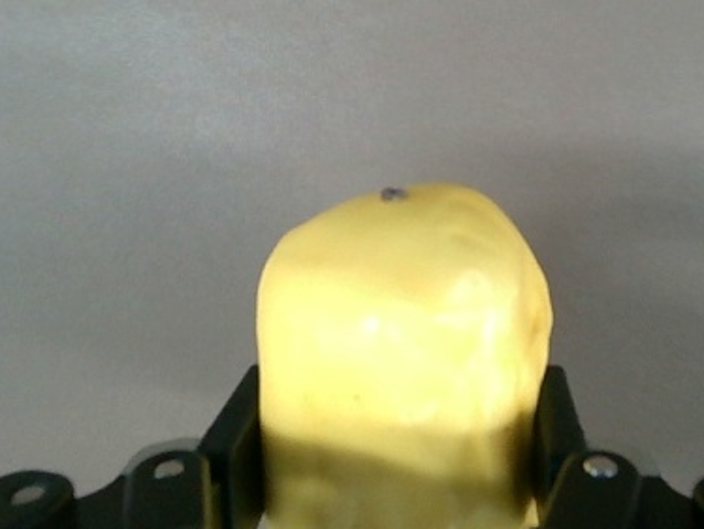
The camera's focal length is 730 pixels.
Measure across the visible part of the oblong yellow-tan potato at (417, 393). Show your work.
Actual size ≈ 5.3 cm
Edges: (260, 393), (537, 393)
Size in the image = 537 − 260 = 277 px
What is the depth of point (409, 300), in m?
0.126
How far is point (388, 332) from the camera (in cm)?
12.6
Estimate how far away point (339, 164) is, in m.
0.274
